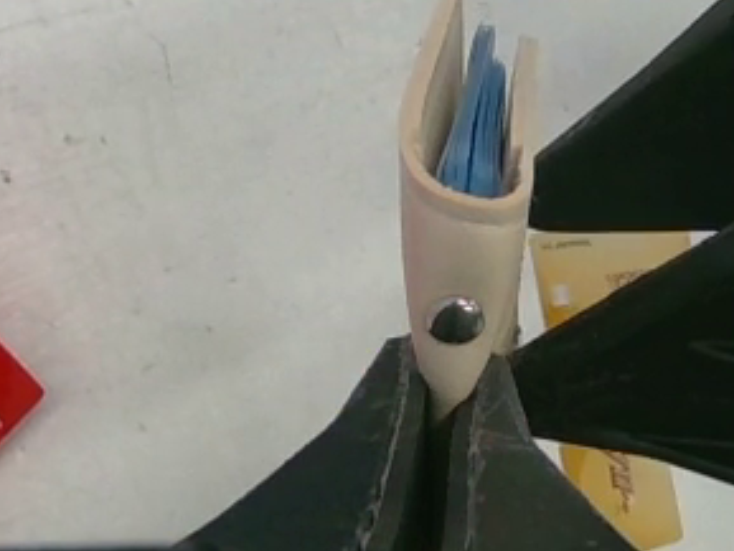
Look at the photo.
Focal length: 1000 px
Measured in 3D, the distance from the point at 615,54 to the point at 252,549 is 40.6 centimeters.
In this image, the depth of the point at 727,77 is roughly 19.4 centimeters.
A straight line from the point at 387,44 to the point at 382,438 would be 31.6 centimeters long.
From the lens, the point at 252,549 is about 7.8 centimeters away.
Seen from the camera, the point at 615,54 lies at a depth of 44.5 centimeters.
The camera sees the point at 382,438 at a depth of 10.6 centimeters.
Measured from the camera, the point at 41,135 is 34.8 centimeters away.
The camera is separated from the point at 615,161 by 20.9 centimeters.
